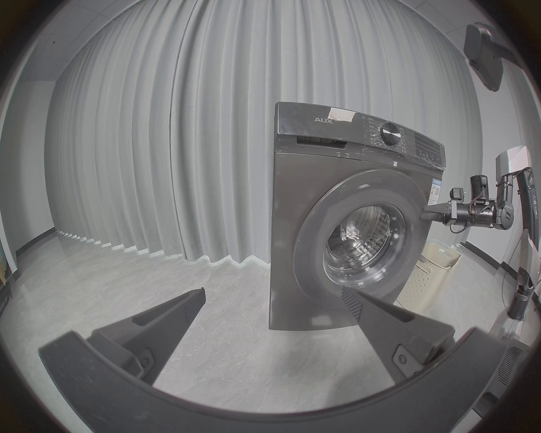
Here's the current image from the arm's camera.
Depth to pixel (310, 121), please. About 288 mm.
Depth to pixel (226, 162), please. About 812 mm.
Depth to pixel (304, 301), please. About 479 mm.
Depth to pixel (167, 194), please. About 871 mm.
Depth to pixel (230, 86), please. About 643 mm.
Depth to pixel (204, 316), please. About 609 mm.
